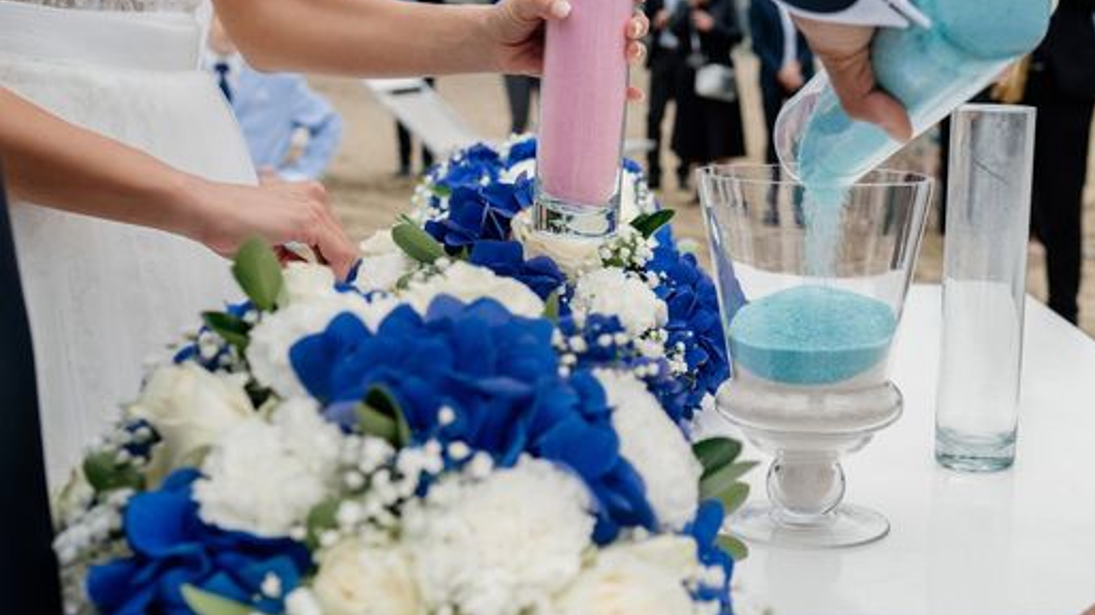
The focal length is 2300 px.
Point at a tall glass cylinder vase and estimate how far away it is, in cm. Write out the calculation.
Position in the image: (982, 285)
Endpoints: (974, 468), (991, 105)
Size in the image = √((991 − 974)² + (468 − 105)²) = 363 px
True size ≈ 25.2 cm
Distance = focal length × true size / size in the image = 2300 × 25.2 / 363 = 159.7 cm
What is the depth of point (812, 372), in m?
1.37
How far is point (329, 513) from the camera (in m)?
0.98
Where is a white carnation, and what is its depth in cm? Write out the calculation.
Position in the image: (498, 539)
Endpoints: (417, 566), (588, 507)
Size in the image = √((588 − 417)² + (566 − 507)²) = 181 px
True size ≈ 7.6 cm
Distance = focal length × true size / size in the image = 2300 × 7.6 / 181 = 96.6 cm
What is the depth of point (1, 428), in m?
1.04
